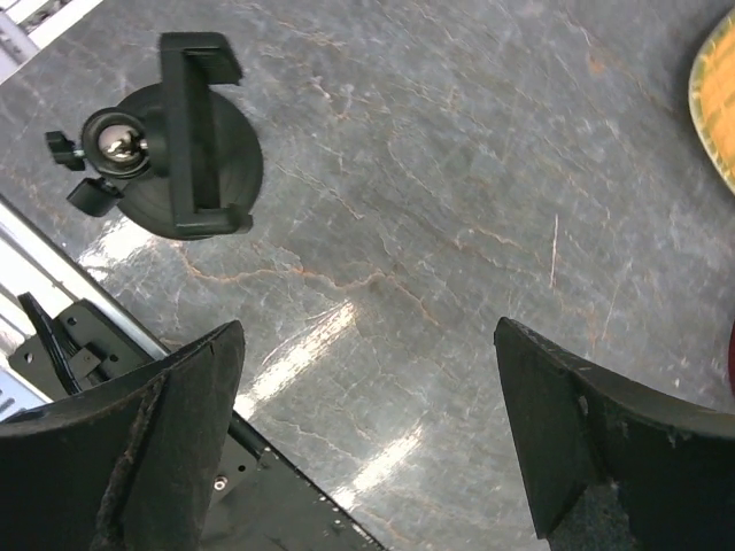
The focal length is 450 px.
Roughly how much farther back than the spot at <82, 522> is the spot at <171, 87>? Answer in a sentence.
The camera's distance to the spot at <171, 87> is greater than its distance to the spot at <82, 522> by 9 cm.

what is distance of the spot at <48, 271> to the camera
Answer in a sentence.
From the lens, the spot at <48, 271> is about 33 cm away.

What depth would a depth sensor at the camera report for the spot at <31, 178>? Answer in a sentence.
From the lens, the spot at <31, 178> is about 31 cm away.

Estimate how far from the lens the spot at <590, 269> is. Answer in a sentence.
Relative to the camera, the spot at <590, 269> sits at a depth of 44 cm.

